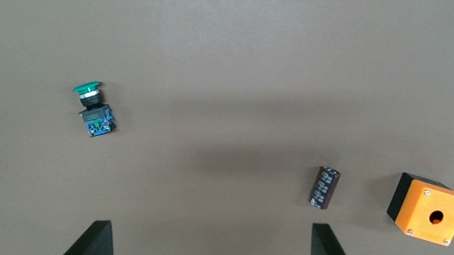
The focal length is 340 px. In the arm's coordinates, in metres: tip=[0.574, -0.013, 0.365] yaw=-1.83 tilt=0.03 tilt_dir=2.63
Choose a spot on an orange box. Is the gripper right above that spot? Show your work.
Orange box: pixel (427, 209)
Going straight down, the gripper lands at: (229, 112)
Offset right in the picture ≈ 0.287 m
Offset up in the picture ≈ -0.139 m
Picture right, in the arm's axes = (cos(yaw), sin(yaw)) = (cos(-1.83), sin(-1.83)) = (-0.256, -0.967)
Picture up, in the arm's axes = (-sin(yaw), cos(yaw)) = (0.967, -0.256)
Move = offset right × picture right + offset up × picture up = 0.287 × (-0.256, -0.967) + (-0.139) × (0.967, -0.256) = (-0.208, -0.242) m
Goal = tip + move = (0.574, -0.013) + (-0.208, -0.242) = (0.366, -0.255) m
Distance to move = √((-0.208)² + (-0.242)²) = 0.319 m
Lined up (within 0.02 m)? 0.319 ≥ 0.02, so no
